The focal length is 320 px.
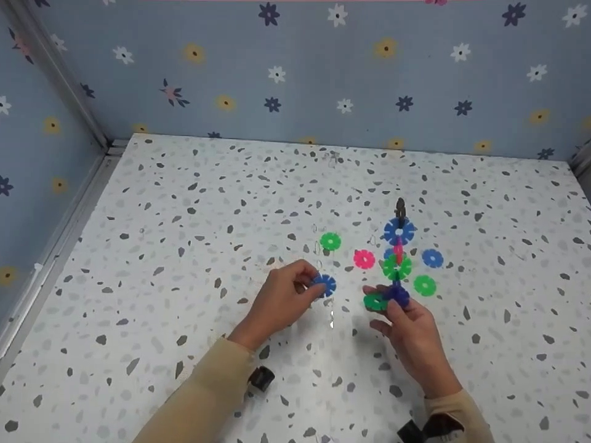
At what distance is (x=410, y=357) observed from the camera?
43.6cm

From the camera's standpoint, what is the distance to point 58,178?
2.447 feet

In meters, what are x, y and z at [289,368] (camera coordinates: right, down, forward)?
(-0.010, 0.237, 0.522)

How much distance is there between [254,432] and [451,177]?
2.170 feet

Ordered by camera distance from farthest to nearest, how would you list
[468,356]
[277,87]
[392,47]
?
1. [277,87]
2. [392,47]
3. [468,356]

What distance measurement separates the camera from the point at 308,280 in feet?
1.65

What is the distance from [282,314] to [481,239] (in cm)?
46.8

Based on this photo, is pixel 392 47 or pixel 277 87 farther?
pixel 277 87

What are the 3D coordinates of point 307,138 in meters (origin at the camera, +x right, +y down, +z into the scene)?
(0.030, -0.207, 0.807)

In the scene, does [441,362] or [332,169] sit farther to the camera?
[332,169]

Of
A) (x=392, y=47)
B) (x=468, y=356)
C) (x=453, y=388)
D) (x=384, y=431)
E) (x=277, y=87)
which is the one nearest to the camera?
(x=453, y=388)

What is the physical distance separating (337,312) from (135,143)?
63.3 centimetres

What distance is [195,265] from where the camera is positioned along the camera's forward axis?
2.067 ft

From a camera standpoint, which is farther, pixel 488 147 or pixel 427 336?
pixel 488 147

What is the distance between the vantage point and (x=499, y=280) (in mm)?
605

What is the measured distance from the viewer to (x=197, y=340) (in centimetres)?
55.3

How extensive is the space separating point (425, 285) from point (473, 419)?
0.816 ft

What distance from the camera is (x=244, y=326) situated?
448mm

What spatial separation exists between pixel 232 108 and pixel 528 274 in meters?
0.72

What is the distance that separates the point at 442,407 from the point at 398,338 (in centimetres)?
9.8

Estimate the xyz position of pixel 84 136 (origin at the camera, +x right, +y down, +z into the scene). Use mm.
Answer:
(-501, -203, 806)

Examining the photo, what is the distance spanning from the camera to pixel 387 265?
45.1cm

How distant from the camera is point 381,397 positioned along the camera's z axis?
1.629 feet
